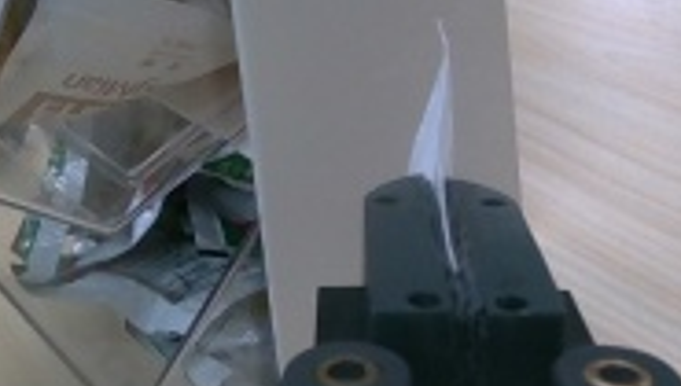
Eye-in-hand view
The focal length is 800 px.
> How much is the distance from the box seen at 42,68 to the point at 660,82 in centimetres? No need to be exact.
29 cm.
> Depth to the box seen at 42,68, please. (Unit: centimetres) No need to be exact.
15 cm.
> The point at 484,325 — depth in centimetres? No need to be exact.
8 cm.
